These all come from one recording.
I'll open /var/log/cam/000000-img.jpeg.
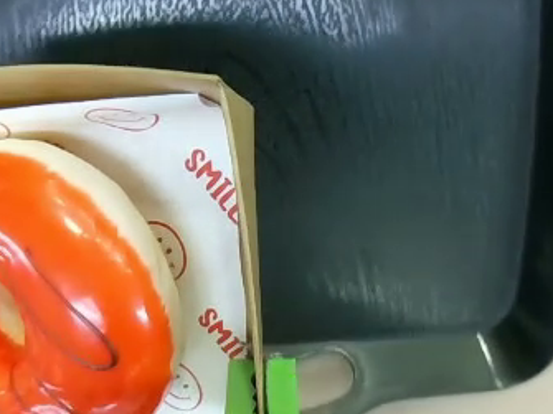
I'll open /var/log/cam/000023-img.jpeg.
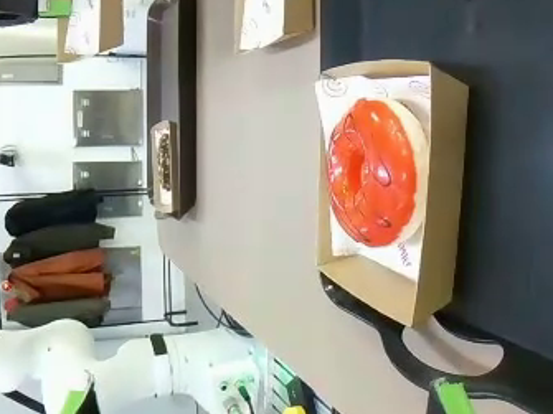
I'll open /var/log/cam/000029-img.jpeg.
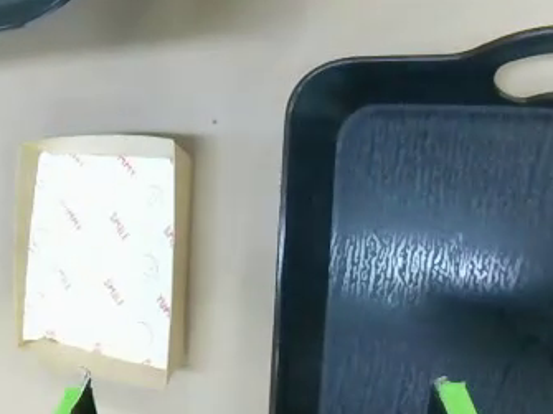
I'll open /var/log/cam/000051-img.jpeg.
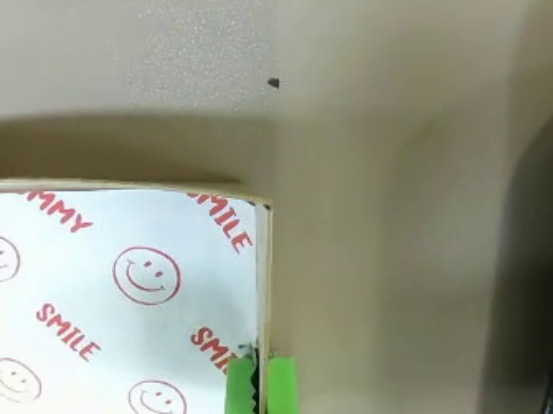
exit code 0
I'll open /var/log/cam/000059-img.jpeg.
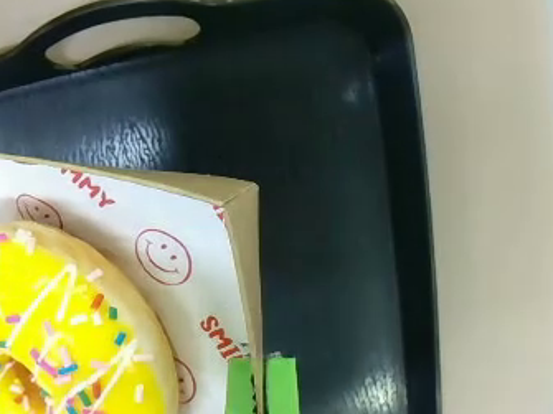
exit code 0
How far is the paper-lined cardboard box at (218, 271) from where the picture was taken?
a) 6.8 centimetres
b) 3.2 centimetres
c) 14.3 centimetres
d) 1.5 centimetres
c
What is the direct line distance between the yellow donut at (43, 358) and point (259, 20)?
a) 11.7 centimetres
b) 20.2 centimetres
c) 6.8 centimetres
b
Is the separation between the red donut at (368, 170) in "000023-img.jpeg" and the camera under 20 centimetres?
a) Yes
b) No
b
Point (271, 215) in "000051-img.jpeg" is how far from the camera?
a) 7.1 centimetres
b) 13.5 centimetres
b
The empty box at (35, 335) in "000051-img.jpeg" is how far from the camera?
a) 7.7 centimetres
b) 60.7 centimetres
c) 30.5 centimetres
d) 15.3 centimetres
d
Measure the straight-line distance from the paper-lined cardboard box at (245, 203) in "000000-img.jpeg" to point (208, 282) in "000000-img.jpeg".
2.4 centimetres
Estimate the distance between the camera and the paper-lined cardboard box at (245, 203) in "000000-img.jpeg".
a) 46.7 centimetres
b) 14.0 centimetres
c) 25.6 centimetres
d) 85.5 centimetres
b
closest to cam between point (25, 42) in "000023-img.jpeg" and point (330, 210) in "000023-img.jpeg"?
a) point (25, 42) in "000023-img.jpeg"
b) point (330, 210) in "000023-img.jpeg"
b
